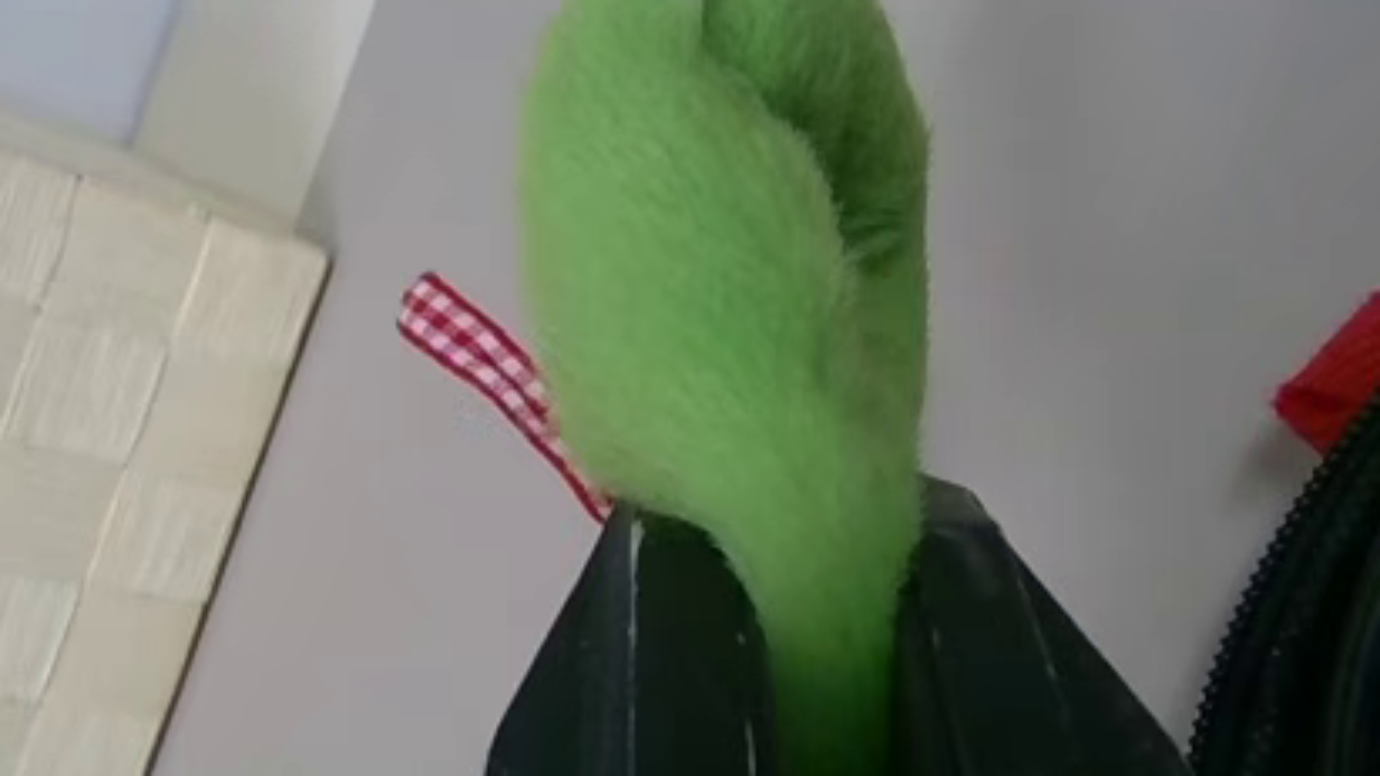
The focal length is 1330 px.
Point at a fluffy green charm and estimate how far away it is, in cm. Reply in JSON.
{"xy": [723, 142], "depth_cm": 7.3}
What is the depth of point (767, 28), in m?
0.078
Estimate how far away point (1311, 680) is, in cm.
10.5
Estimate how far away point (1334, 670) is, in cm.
10.4
